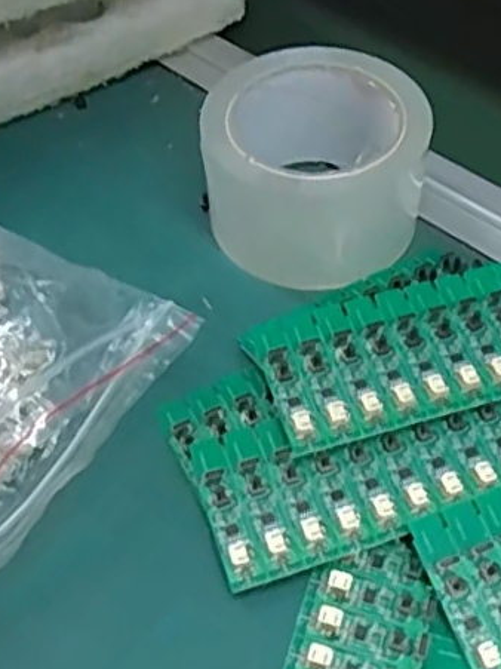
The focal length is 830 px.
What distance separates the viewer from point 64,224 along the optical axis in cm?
46.2

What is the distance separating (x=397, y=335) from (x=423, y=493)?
68mm

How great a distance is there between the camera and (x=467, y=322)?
0.347m

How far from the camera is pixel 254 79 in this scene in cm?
39.4

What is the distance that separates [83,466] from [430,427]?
0.136 metres

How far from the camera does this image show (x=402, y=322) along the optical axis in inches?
13.65

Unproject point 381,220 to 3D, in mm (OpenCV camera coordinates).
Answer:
(62, -53, 388)

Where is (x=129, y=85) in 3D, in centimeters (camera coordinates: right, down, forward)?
(-7.3, -15.2, 51.1)

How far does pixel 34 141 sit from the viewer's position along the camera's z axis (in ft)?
1.608

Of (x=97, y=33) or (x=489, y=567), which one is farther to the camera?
(x=97, y=33)

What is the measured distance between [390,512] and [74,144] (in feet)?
0.969

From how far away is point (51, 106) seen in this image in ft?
1.637

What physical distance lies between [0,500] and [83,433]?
41 millimetres

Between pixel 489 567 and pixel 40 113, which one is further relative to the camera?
pixel 40 113

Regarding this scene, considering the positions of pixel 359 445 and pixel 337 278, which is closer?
pixel 359 445

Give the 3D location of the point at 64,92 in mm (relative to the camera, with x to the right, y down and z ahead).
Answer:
(-110, -143, 498)

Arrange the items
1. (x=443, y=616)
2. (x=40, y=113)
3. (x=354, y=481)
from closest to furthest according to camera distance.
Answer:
(x=443, y=616) < (x=354, y=481) < (x=40, y=113)

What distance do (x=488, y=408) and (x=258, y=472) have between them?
0.315 feet

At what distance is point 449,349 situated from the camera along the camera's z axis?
13.45 inches

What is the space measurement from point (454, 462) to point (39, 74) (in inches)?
12.92

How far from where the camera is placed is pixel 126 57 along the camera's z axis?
20.08 inches

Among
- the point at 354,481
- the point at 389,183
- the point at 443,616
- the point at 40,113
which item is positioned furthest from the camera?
the point at 40,113

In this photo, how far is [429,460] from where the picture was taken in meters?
0.322
